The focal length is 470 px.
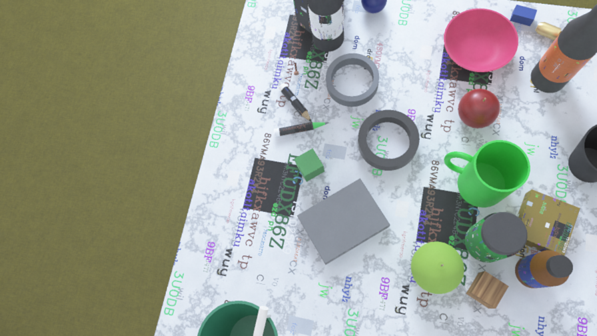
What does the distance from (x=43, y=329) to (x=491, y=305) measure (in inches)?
62.10

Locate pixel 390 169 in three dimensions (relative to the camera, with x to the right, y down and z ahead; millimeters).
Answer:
(158, 2, 807)

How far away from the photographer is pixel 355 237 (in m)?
0.769

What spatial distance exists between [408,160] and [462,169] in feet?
0.284

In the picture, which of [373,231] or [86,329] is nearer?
[373,231]

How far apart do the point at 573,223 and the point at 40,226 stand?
175.5cm

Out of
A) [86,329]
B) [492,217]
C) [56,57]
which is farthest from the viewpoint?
[56,57]

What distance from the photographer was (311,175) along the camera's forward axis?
2.649ft

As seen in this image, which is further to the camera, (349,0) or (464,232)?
(349,0)

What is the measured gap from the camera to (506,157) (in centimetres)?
74.0

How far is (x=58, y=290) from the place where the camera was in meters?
1.704

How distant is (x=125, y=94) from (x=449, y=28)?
143.4 cm

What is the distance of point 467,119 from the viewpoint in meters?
0.786

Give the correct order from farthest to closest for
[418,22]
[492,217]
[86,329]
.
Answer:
[86,329] → [418,22] → [492,217]

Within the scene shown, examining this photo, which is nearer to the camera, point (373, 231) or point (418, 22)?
point (373, 231)

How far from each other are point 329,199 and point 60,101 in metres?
1.563

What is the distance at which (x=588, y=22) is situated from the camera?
26.10 inches

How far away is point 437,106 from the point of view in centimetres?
84.1

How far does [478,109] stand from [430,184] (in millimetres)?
146

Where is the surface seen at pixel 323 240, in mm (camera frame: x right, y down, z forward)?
(41, 119, 773)

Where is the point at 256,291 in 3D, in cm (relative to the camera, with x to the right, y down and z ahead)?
(-7.0, 20.5, 78.2)

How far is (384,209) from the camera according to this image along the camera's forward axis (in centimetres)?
79.8

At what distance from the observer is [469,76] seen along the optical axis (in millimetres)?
850
